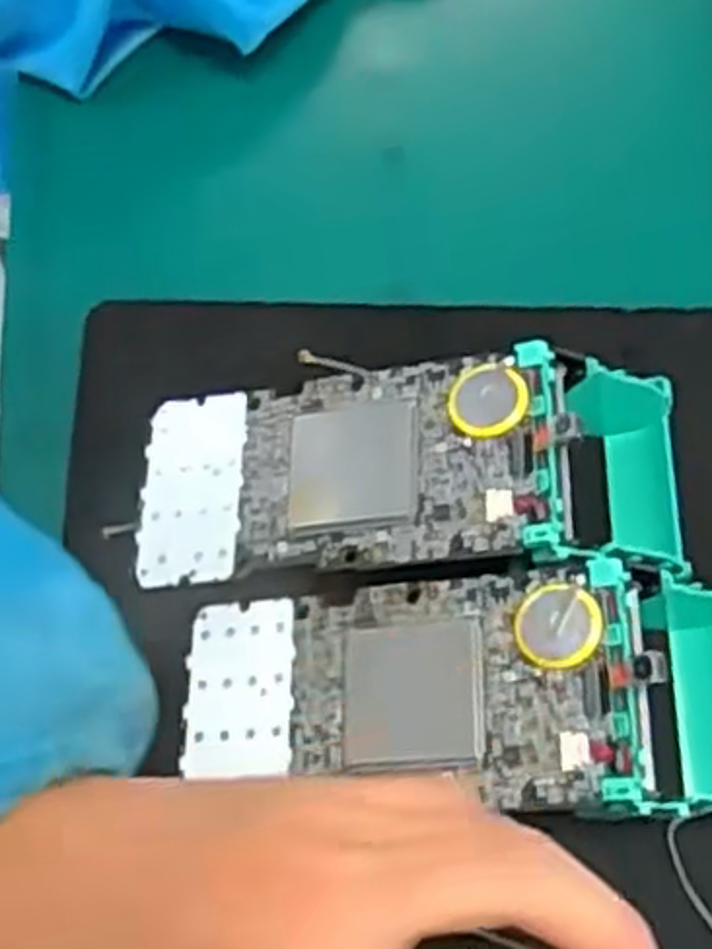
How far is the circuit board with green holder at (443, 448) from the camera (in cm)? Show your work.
Edges: (144, 472), (673, 455)
Actual span: about 16.8 cm
Span in the image = sqrt((673 - 144)^2 + (472 - 455)^2) = 529 px
Focal length: about 1220 px
Distance = focal length * actual span / span in the image = 1220 * 16.8 / 529 = 38.7 cm
